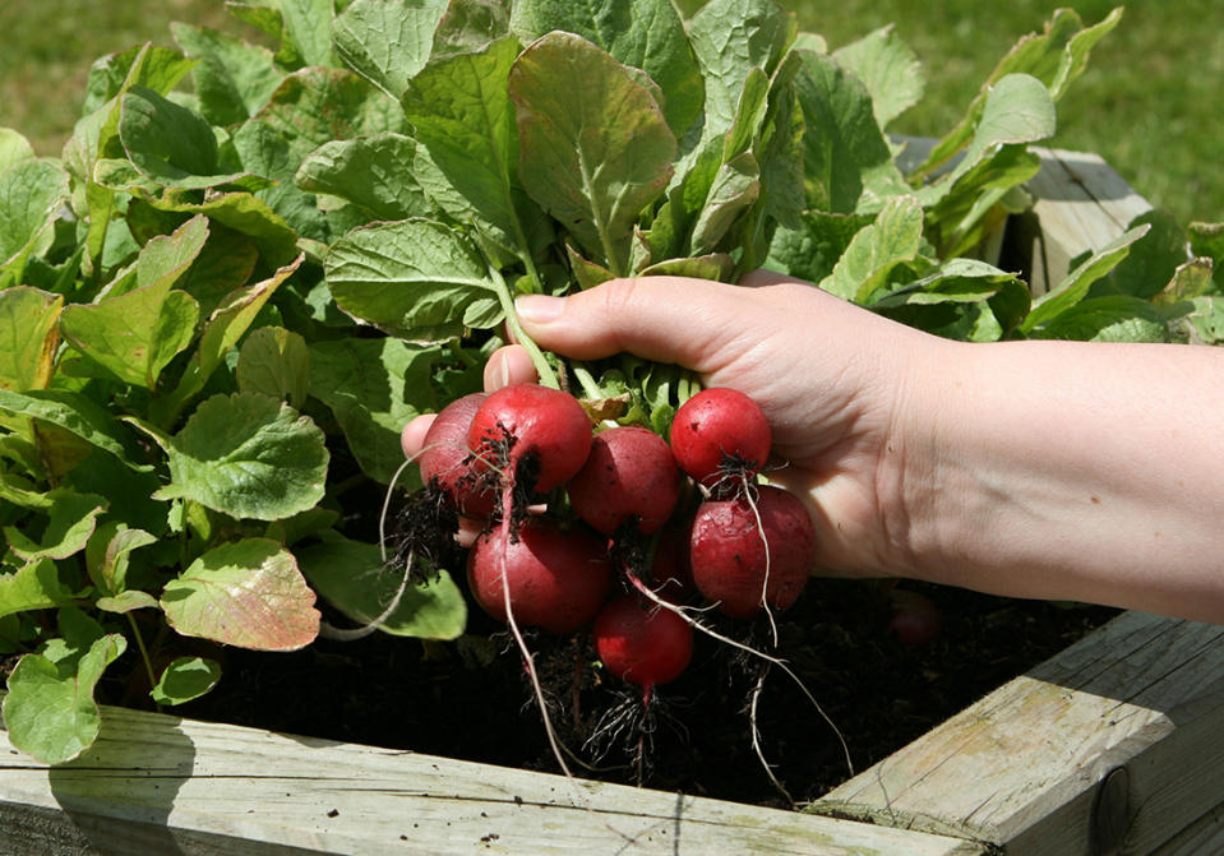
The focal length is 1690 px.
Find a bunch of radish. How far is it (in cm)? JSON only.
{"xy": [618, 510], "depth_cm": 43.8}
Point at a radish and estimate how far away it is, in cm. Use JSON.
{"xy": [541, 574], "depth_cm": 44.2}
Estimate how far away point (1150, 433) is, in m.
0.44
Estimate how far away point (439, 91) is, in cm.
47.8
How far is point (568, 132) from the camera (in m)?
0.48
